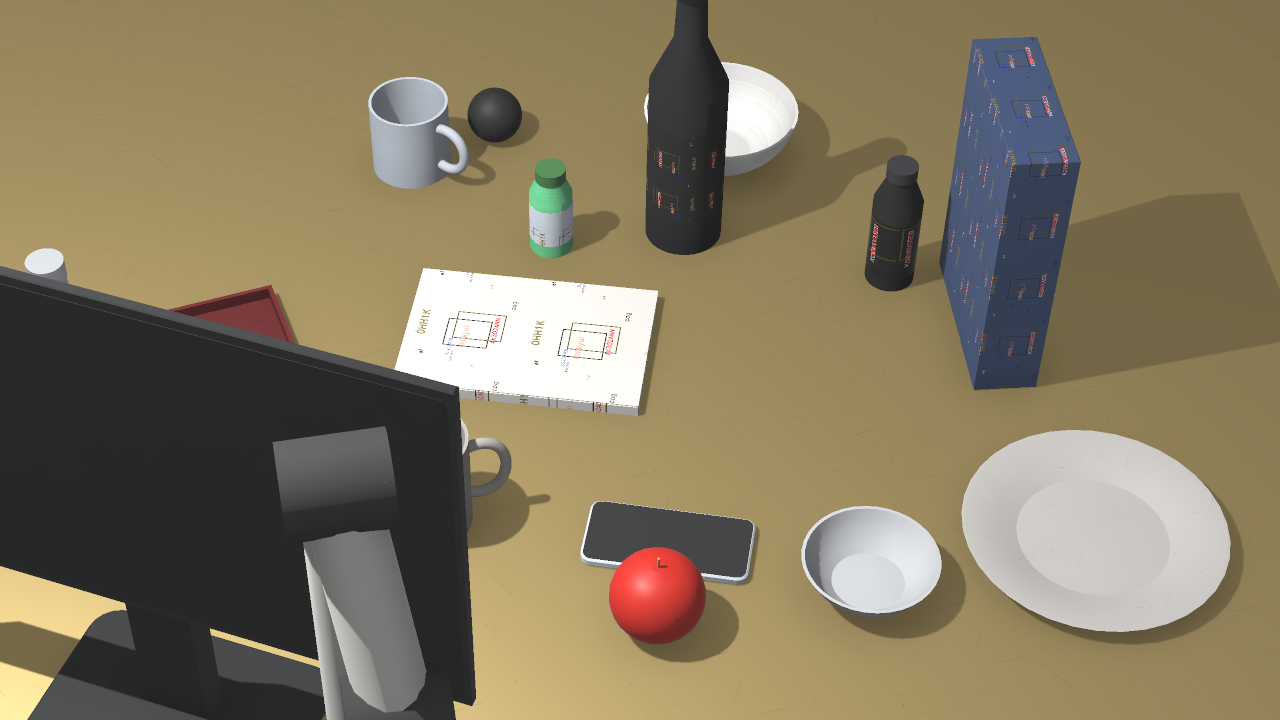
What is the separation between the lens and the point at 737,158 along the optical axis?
2.26 meters

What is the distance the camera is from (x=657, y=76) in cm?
211.3

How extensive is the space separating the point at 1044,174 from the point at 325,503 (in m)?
0.84

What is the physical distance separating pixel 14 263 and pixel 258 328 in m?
0.27

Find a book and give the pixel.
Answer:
[531, 340]

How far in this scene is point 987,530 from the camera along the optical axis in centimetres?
196.8

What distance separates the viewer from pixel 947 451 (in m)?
2.05

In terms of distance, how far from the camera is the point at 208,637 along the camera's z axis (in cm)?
177.1

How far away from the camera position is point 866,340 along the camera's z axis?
2.15 metres

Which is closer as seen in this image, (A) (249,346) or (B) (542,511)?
(A) (249,346)

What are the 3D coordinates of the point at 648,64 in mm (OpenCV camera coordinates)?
(9, -322, 2453)

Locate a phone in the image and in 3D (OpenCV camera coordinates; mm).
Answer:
[672, 530], at (28, 149, 1967)

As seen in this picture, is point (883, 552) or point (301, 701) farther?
point (883, 552)

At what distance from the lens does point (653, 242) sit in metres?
2.24

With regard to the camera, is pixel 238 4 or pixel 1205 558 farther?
pixel 238 4

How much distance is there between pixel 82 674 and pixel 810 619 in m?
0.60

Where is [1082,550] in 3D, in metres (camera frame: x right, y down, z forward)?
(0.386, 0.166, 1.964)

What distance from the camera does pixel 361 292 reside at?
2188 mm

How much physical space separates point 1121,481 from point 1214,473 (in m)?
0.09
